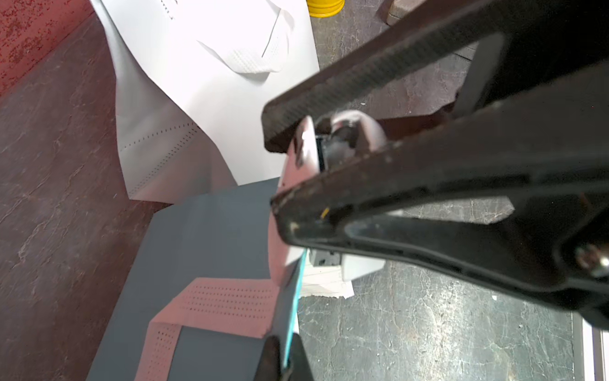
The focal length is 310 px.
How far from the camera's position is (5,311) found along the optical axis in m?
0.279

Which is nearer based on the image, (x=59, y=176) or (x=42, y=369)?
(x=42, y=369)

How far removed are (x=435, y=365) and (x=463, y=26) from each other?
1.043ft

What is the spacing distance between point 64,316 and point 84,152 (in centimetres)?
17.5

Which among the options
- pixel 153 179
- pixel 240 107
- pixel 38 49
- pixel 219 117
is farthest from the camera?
pixel 38 49

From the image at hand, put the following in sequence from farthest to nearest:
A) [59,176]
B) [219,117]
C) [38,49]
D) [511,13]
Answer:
[38,49] → [59,176] → [219,117] → [511,13]

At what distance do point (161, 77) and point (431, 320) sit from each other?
1.036 feet

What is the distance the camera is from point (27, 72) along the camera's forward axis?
40.3cm

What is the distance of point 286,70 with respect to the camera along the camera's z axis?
0.311 metres

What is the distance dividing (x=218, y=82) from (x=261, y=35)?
0.305 feet

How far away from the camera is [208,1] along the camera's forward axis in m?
0.228

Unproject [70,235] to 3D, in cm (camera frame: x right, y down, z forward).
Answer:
(-24.9, 4.4, 31.5)

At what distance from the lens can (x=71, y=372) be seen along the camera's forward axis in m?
0.267

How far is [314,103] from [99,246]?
33.0 centimetres

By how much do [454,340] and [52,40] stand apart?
63.7cm

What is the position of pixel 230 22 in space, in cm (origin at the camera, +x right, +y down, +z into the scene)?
(-6.2, -13.1, 24.9)

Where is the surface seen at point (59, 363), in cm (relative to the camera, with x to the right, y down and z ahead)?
(-22.0, 14.4, 26.9)

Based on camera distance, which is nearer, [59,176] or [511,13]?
[511,13]

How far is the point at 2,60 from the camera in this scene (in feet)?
1.240

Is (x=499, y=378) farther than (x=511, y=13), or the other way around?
(x=499, y=378)

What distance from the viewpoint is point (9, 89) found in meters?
0.384

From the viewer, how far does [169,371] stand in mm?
154

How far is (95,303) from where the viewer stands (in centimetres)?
29.2
